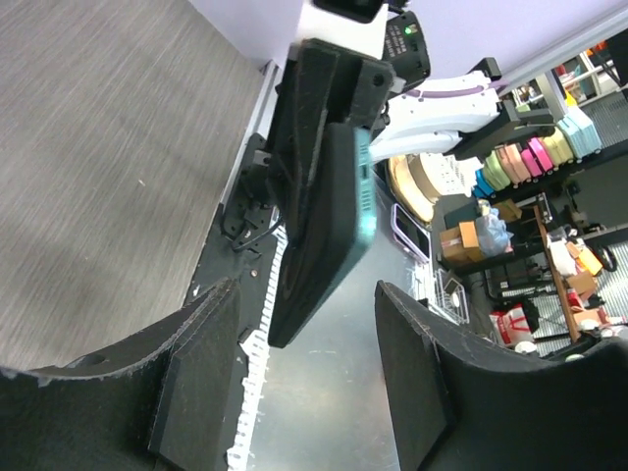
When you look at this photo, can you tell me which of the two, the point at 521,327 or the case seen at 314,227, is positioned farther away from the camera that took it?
The point at 521,327 is further.
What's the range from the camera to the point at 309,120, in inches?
Maybe 9.3in.
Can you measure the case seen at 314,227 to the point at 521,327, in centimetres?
392.4cm or so.
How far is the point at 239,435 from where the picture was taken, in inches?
Roughly 16.3in from the viewpoint.
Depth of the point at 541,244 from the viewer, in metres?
Close to 3.196m.
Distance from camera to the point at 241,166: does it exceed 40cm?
Yes
